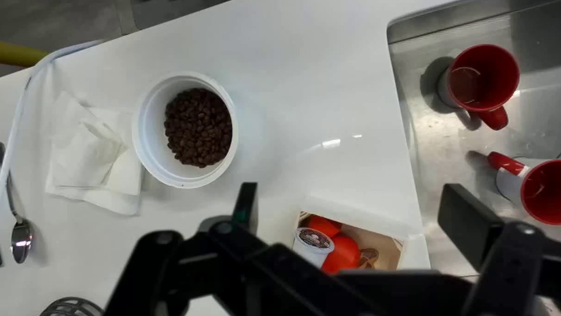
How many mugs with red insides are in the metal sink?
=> There are two mugs with red insides in the sink.
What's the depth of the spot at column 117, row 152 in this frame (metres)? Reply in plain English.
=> It's 0.534m away.
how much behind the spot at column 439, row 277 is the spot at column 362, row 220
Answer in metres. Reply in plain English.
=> By about 0.351m.
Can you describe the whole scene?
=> A white counter seen from above holds a white bowl of dark brown beans or pellets, a crumpled white napkin or cloth, a metal spoon and a small box with a picture on it. On the right, a metal sink holds red and white mugs. Black gripper parts reach in from the bottom of the view.
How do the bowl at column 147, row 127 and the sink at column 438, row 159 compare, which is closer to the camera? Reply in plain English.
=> The closer one is the bowl.
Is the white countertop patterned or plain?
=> The countertop is plain white with a glossy, reflective finish.
